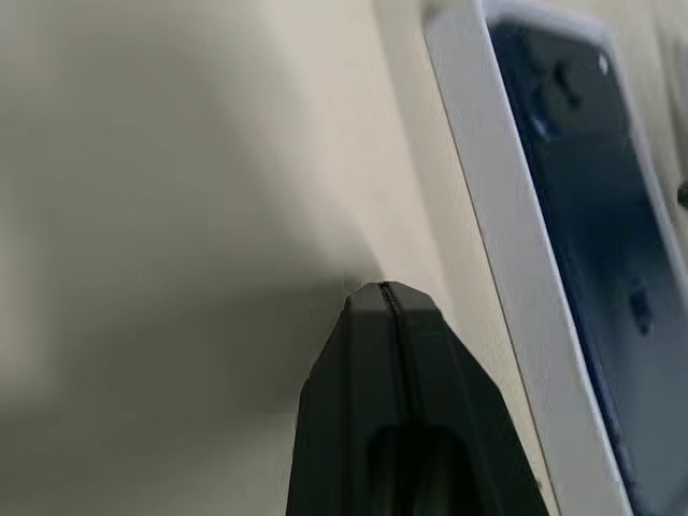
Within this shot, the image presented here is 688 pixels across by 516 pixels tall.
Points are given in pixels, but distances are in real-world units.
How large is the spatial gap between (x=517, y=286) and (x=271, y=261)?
75 mm

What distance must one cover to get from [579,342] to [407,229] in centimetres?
5.8

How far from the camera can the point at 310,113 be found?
0.350 ft

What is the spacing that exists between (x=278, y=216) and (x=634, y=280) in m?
0.130

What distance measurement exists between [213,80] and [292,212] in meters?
0.034

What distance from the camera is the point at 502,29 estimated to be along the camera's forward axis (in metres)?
0.130

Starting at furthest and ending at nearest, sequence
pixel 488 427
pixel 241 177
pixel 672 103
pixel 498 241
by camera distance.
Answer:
pixel 672 103
pixel 498 241
pixel 241 177
pixel 488 427

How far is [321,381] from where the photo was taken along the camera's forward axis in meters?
0.066

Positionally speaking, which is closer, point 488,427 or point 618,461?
point 488,427

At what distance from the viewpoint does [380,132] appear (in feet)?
0.388

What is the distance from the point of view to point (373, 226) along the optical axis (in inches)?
4.38

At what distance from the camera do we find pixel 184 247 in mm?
85

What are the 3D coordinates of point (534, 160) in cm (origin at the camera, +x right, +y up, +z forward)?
(5.8, 3.0, 13.0)

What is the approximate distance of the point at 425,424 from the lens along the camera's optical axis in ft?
0.193

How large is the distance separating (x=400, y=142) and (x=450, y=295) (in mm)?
46

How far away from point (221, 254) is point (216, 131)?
0.089 feet

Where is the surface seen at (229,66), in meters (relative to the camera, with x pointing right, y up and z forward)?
(-0.027, 0.044, 0.096)

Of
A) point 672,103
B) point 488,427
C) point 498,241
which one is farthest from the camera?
point 672,103

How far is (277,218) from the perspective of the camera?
0.317 ft

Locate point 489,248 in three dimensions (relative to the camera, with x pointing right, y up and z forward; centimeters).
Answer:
(4.5, 0.3, 13.2)

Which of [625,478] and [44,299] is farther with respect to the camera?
[625,478]

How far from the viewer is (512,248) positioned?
0.415ft

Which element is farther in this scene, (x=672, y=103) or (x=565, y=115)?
(x=672, y=103)
